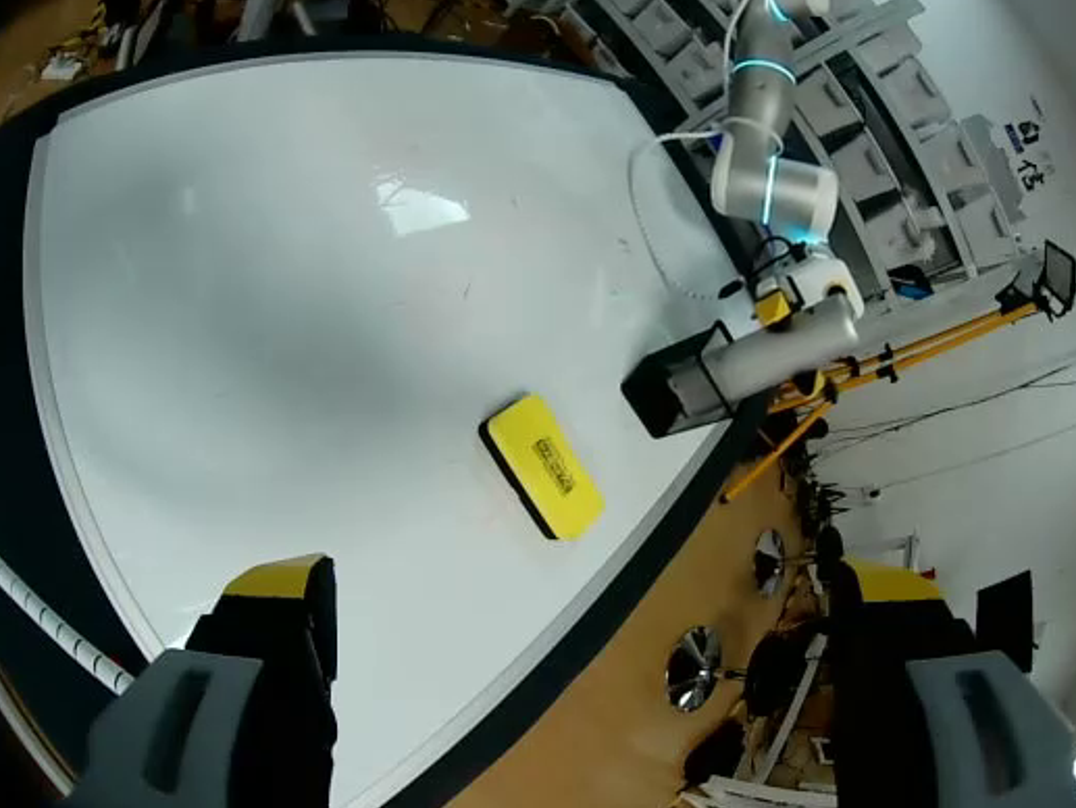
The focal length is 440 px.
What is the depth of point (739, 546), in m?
1.873
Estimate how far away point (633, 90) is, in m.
0.738
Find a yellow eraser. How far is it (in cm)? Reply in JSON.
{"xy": [523, 438], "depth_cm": 31.2}
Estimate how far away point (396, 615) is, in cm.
23.0
